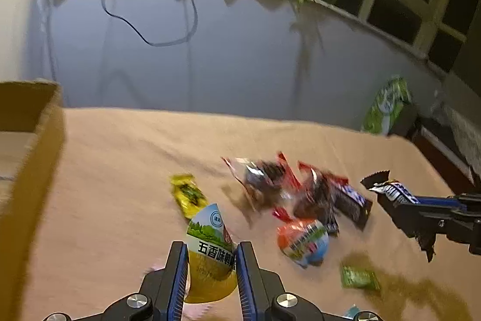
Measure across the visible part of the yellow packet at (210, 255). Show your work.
Actual size ≈ 4.5 cm
Opposite edges: (210, 301), (212, 203)
Apparent size = sqrt((212 - 210)^2 + (301 - 203)^2) = 98 px
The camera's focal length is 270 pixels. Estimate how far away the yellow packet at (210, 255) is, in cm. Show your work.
Distance = focal length * actual size / apparent size = 270 * 4.5 / 98 = 12.4 cm
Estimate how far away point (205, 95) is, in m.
0.76
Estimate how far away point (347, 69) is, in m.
0.76
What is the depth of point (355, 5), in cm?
127.4
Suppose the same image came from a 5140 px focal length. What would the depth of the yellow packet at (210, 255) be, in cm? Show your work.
Distance = focal length * actual size / apparent size = 5140 * 4.5 / 98 = 236.0 cm
